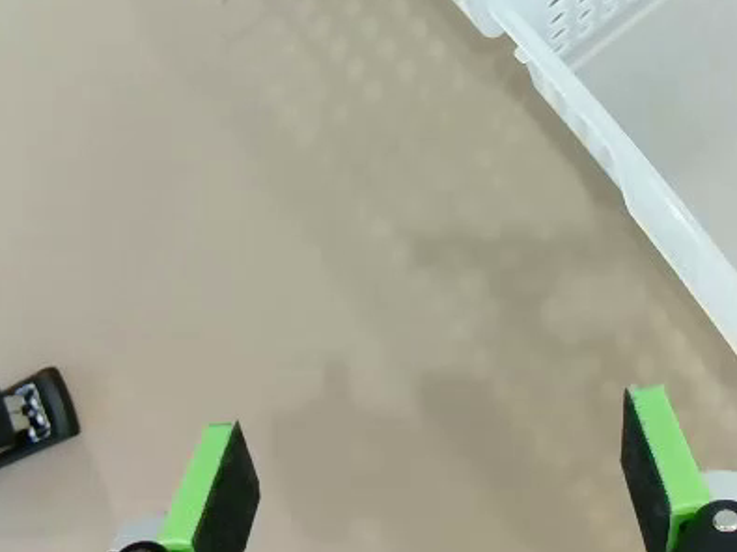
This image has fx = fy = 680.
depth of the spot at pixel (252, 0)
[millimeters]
270
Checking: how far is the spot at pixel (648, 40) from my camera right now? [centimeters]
22.9
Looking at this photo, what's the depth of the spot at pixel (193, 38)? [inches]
10.9
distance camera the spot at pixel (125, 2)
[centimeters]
28.6
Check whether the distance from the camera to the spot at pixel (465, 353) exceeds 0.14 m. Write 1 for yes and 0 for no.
1
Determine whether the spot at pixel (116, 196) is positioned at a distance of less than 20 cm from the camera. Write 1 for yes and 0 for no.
0
